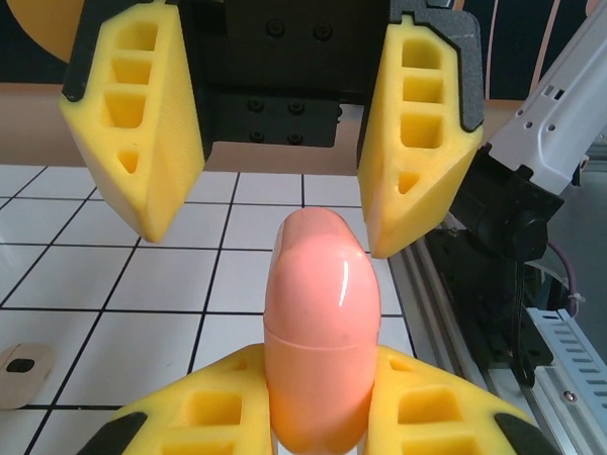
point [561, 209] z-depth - 59.1 cm
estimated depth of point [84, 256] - 45.7 cm
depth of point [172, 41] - 10.7 cm
